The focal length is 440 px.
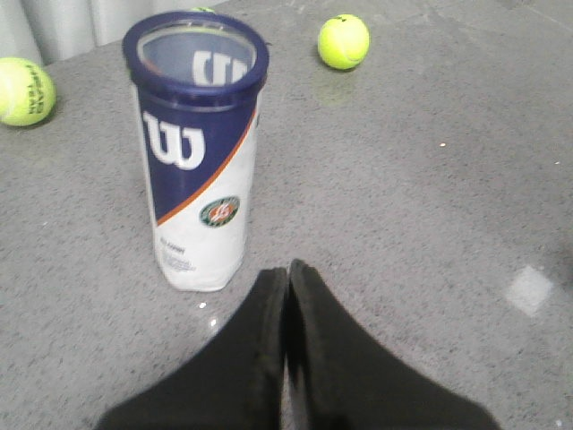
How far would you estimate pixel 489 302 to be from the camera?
40.8 centimetres

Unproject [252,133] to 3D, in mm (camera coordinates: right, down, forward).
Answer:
(-21, -36, 256)

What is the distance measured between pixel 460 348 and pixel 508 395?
0.158ft

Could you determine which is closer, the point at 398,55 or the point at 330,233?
the point at 330,233

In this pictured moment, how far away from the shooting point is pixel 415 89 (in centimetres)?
58.9

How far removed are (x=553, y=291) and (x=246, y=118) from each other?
0.360 m

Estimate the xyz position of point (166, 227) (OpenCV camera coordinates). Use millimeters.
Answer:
(-83, 22, 300)

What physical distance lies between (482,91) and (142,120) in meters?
0.513

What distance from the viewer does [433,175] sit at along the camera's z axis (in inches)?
19.54

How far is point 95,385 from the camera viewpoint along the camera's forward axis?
1.053 feet

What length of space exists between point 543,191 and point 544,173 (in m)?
0.032

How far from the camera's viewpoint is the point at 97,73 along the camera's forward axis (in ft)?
1.712

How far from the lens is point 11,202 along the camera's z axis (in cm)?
40.3

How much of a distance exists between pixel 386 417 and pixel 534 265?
449 millimetres

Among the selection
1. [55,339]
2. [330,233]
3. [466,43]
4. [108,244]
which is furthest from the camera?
[466,43]

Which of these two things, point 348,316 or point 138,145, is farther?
point 138,145

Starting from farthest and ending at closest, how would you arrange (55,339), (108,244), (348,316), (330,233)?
(330,233), (108,244), (55,339), (348,316)

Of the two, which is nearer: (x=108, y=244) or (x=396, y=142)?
(x=108, y=244)

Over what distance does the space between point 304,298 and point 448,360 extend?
31.9 centimetres

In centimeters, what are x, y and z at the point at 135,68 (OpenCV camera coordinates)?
(-7.4, -6.2, 21.6)

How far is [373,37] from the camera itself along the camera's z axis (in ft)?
2.138

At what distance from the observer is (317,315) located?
0.299 feet

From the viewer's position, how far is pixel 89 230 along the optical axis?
0.396 metres
